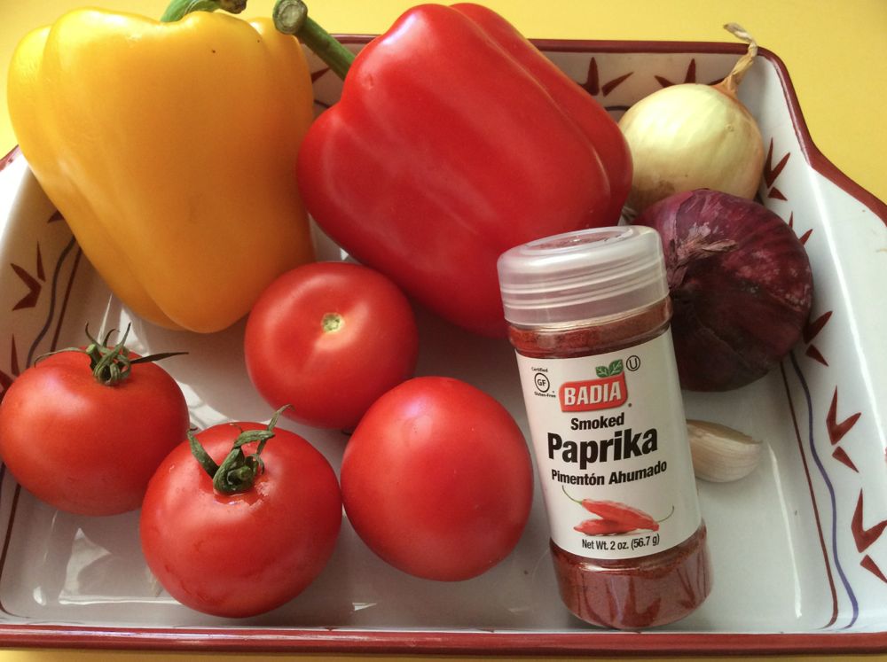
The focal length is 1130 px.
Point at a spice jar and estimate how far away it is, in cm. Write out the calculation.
Position in the image: (608, 424)
Edges: (572, 233), (643, 626)
Span in the image = sqrt((643 - 572)**2 + (626 - 233)**2) = 399 px
Real span ~ 10.9 cm
Depth = focal length * real span / span in the image = 1130 * 10.9 / 399 = 30.9 cm
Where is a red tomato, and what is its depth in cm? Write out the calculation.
Position in the image: (438, 479)
Edges: (410, 380), (467, 577)
Span in the image = sqrt((467 - 410)**2 + (577 - 380)**2) = 205 px
Real span ~ 5.8 cm
Depth = focal length * real span / span in the image = 1130 * 5.8 / 205 = 32.0 cm
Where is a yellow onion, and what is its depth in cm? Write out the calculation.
Position in the image: (695, 138)
Edges: (626, 204), (756, 53)
Span in the image = sqrt((756 - 626)**2 + (204 - 53)**2) = 199 px
Real span ~ 6.8 cm
Depth = focal length * real span / span in the image = 1130 * 6.8 / 199 = 38.6 cm
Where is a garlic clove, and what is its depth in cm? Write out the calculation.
Position in the image: (721, 451)
Edges: (687, 434), (757, 465)
Span in the image = sqrt((757 - 687)**2 + (465 - 434)**2) = 77 px
Real span ~ 2.4 cm
Depth = focal length * real span / span in the image = 1130 * 2.4 / 77 = 35.2 cm
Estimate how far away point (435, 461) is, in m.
0.313
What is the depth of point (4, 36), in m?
0.475
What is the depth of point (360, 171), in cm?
35.8
